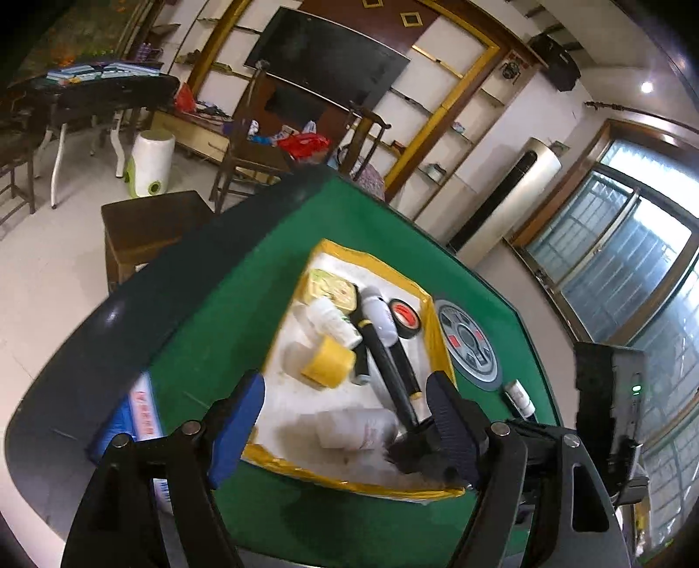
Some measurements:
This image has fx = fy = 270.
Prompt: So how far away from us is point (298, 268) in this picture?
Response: 12.9 in

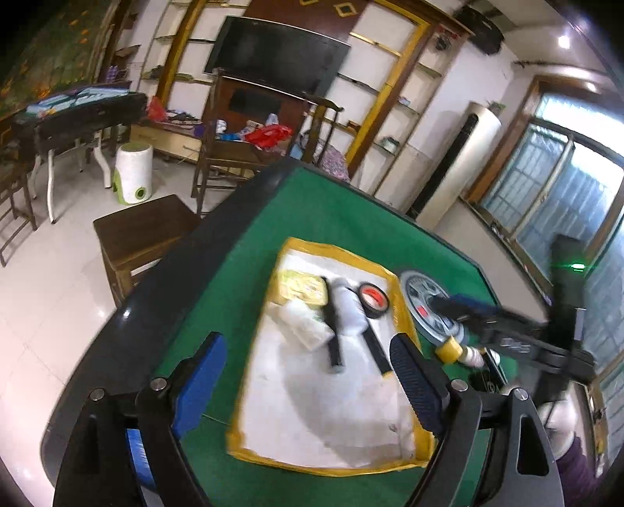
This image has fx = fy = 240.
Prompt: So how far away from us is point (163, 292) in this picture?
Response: 8.7 in

